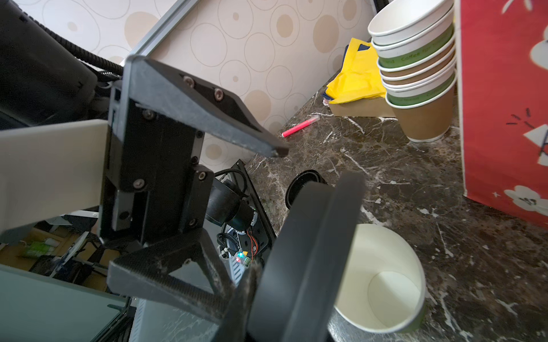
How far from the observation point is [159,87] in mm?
89

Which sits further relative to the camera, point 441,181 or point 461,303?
point 441,181

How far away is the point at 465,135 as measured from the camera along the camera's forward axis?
18.7 cm

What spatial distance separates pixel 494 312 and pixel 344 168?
0.264m

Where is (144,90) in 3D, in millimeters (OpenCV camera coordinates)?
(-62, -36, 92)

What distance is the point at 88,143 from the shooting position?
10.3cm

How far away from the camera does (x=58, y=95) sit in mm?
127

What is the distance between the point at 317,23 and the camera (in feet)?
2.138

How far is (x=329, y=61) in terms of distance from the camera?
0.720m

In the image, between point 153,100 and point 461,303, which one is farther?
point 461,303

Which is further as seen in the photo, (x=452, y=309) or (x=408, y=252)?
(x=452, y=309)

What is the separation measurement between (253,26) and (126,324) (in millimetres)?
916

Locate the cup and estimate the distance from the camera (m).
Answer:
(382, 278), 0.254 m

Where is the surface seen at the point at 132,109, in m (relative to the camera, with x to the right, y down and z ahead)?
(-0.073, -0.029, 0.099)

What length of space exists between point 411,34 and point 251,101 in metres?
0.525

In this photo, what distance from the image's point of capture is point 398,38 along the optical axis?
225 millimetres

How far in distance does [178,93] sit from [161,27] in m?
0.572

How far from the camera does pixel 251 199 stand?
0.536 m
